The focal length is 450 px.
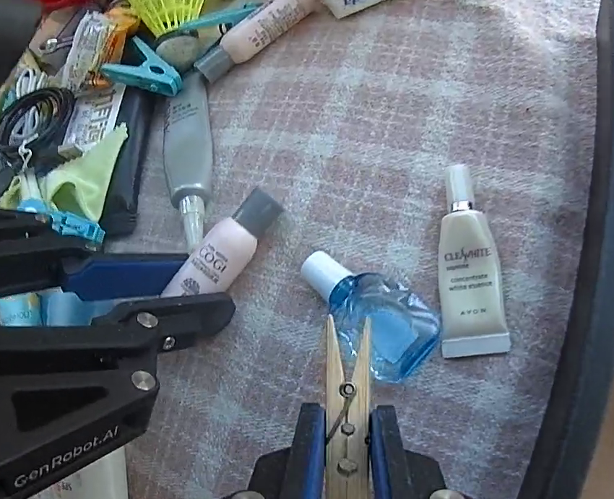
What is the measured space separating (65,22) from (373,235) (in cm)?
32.0

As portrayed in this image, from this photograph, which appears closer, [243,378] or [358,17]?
[243,378]

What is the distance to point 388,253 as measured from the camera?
18.0cm

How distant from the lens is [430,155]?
0.187 metres

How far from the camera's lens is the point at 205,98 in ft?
0.799

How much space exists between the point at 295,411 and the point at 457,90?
0.531 feet

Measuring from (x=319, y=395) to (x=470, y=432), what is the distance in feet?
0.199

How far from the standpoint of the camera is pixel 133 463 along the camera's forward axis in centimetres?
19.2

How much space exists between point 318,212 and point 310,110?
0.059 m

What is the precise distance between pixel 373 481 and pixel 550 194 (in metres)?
0.133

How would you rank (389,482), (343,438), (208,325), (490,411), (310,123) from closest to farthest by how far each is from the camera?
(389,482) → (343,438) → (490,411) → (208,325) → (310,123)

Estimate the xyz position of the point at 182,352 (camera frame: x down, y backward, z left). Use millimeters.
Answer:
(47, -200, 59)

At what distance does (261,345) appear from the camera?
0.612ft

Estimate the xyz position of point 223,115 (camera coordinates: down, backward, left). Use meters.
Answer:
(-0.076, -0.241, 0.047)

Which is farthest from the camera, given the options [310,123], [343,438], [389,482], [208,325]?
[310,123]

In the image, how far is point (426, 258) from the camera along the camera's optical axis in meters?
0.173

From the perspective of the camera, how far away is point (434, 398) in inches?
6.06

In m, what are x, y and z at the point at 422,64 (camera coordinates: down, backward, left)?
(-0.094, -0.206, -0.055)

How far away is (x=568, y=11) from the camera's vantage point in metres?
0.189

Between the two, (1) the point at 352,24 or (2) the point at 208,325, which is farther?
(1) the point at 352,24

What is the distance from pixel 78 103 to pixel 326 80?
0.166 meters

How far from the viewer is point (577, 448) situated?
86mm

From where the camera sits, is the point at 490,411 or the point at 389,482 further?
the point at 490,411
